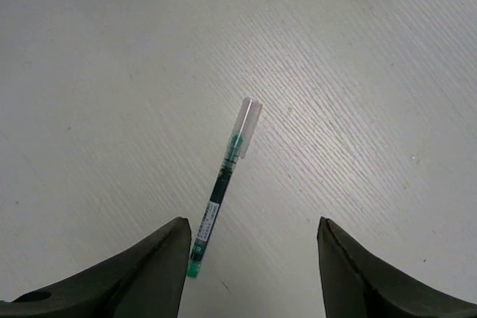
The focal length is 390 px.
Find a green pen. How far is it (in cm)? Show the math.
Pixel: (251, 108)
Opposite edges: (190, 276), (254, 100)
Size in the image = sqrt((254 - 190)^2 + (276 - 100)^2) = 187 px
Actual size: about 14.3 cm
Depth = focal length * actual size / size in the image = 390 * 14.3 / 187 = 29.8 cm
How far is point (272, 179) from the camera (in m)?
0.301
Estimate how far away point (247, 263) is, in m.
0.299
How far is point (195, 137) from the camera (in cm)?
30.2
